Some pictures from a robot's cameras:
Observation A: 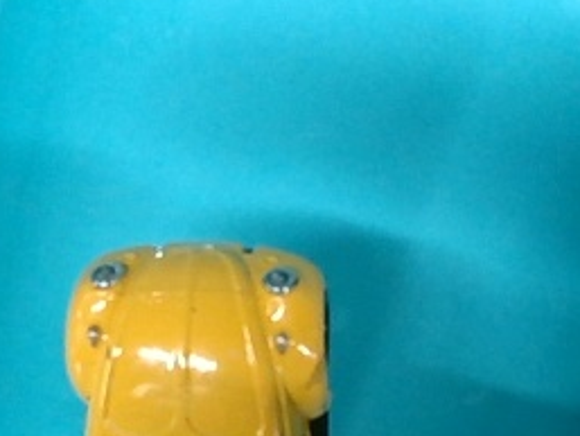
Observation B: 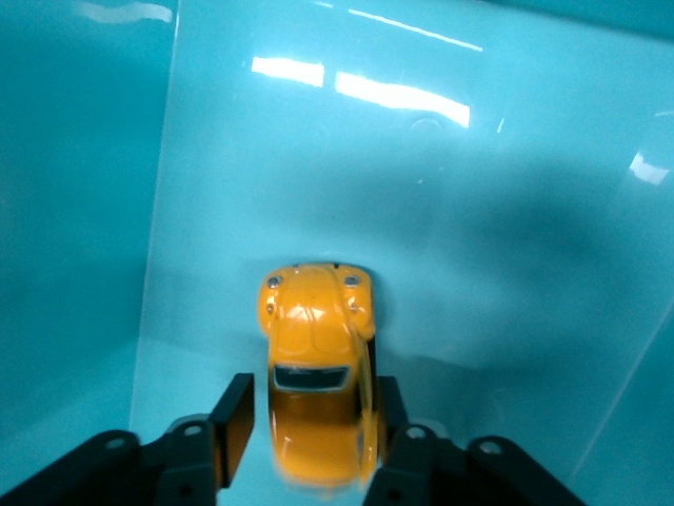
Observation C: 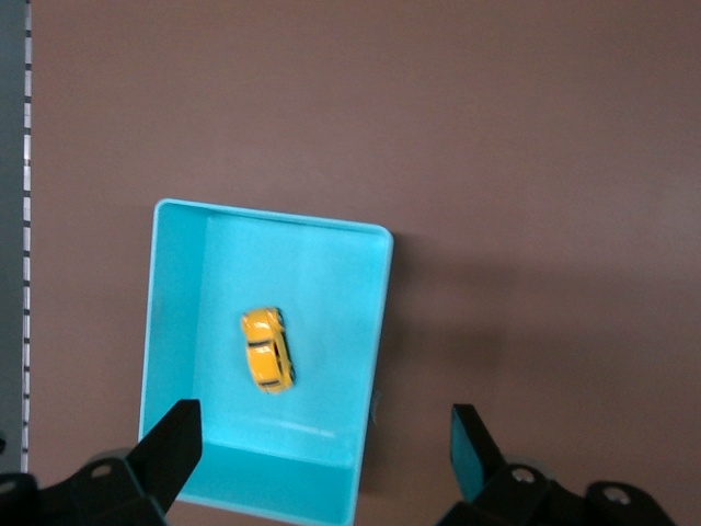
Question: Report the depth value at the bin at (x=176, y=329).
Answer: About 49.8 cm.

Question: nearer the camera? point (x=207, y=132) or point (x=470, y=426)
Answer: Point (x=470, y=426).

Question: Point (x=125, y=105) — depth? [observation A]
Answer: About 23.4 cm.

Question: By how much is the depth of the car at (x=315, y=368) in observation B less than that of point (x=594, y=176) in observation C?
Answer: 32.8 cm.

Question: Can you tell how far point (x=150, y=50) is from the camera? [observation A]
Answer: About 23.0 cm.

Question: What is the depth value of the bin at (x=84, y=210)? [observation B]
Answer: About 15.1 cm.

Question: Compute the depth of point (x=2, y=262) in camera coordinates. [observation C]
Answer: About 55.6 cm.

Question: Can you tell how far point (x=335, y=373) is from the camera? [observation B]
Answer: About 14.7 cm.

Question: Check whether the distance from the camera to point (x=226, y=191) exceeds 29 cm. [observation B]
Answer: No.

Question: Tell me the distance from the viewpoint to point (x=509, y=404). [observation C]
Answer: About 51.1 cm.

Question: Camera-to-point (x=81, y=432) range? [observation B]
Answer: About 18.7 cm.

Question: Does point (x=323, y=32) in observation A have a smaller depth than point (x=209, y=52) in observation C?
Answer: Yes.

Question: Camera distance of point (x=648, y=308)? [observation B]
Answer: About 15.8 cm.

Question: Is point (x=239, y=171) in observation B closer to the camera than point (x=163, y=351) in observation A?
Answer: No.

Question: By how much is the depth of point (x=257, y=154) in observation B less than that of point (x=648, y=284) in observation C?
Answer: 30.6 cm.

